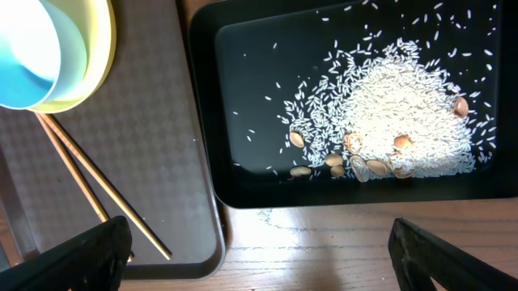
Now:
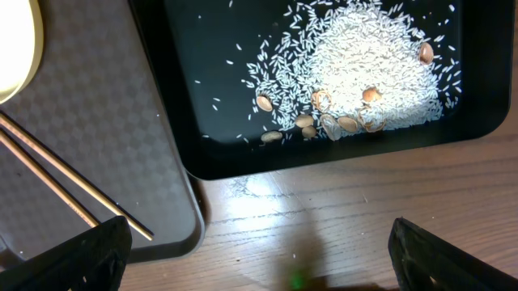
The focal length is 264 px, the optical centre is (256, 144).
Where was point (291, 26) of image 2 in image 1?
[330, 70]
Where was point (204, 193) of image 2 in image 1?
[228, 219]
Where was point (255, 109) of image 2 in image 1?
[287, 144]
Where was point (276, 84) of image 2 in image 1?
[310, 122]
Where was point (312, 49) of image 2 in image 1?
[347, 93]
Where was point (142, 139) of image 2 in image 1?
[177, 160]
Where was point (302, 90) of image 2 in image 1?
[334, 131]
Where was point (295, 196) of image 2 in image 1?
[317, 232]
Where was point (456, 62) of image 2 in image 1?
[491, 118]
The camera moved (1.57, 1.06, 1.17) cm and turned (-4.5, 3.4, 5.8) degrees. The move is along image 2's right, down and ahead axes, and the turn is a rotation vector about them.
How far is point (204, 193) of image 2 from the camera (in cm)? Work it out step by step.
Match in image 1: (228, 219)
Lens distortion: small
Corrected for the turn = (228, 219) rotated by (4.5, -3.4, -5.8) degrees = (219, 201)
Disparity in x = 219 − 204 = 15 px
Pixels from centre = 219 − 256 = -37 px
Depth = (focal length × move right − pixels from centre × move ahead) / disparity = (264 × 1.57 − (-37) × 1.17) / 15 = (414.48 − (-43.29)) / 15 = 457.77 / 15 = 30.5 cm
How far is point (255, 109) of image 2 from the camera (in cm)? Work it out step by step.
Match in image 1: (287, 144)
Lens distortion: small
Corrected for the turn = (287, 144) rotated by (4.5, -3.4, -5.8) degrees = (270, 121)
Disparity in x = 270 − 255 = 15 px
Pixels from centre = 270 − 256 = 14 px
Depth = (focal length × move right − pixels from centre × move ahead) / disparity = (264 × 1.57 − 14 × 1.17) / 15 = (414.48 − 16.38) / 15 = 398.1 / 15 = 26.5 cm
